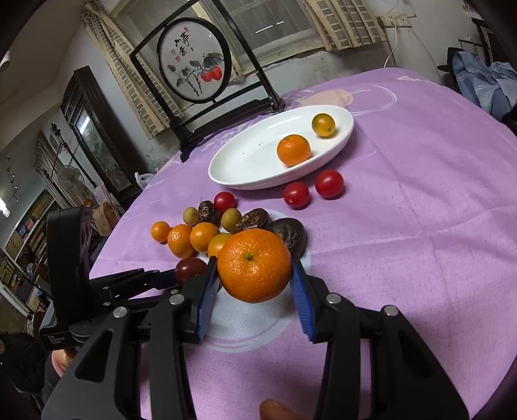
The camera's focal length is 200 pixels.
Prompt: If the gripper picked up the white oval plate seen at 246,162, would it bring it closer to the camera or farther from the camera to place it at the orange seen at 254,261?
Response: Closer

Prompt: Considering only the image's vertical axis, to reach the white oval plate seen at 246,162, which way does the dark brown fruit seen at 290,229 need to move?
Response: Up

Prompt: Relative to the dark brown fruit seen at 290,229, where is the orange seen at 254,261 along the camera's left/right, up/down and forward/back axes?
Response: Left by 0.031 metres, then down by 0.010 metres, then back by 0.071 metres

Prompt: Does the width of the orange seen at 254,261 exceed 0.08 metres? True or false?
Response: False

